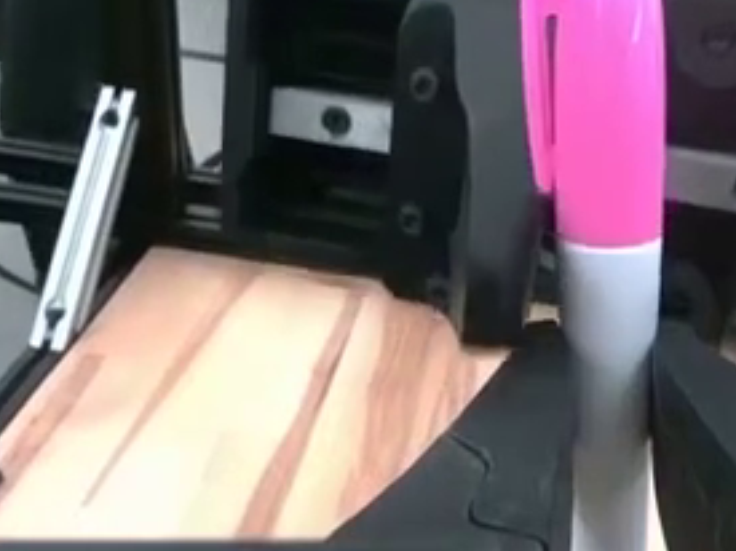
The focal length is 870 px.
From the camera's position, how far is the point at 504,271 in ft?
0.310

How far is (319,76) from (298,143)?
0.015m

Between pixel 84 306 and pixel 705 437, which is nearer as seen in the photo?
pixel 705 437

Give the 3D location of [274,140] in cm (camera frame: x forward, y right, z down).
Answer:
(18.4, -1.8, -2.8)

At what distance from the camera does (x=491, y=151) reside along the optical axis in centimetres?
11.7

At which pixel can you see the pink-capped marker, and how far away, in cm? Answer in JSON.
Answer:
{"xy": [598, 121], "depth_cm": 9.0}

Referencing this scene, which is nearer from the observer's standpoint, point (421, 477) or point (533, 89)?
point (421, 477)

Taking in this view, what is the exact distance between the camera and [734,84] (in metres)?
0.155

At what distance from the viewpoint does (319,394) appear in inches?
19.13

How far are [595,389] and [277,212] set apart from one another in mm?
112

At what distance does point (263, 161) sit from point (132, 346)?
35.1 cm

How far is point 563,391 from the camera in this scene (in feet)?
0.276

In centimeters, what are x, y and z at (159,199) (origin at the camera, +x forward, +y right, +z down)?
(57.1, -12.6, -4.9)

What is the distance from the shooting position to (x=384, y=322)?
21.23 inches

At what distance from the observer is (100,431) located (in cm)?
46.2

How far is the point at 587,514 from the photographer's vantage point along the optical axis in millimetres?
101

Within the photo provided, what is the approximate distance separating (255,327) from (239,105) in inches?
14.24

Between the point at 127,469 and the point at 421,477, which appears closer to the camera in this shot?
the point at 421,477
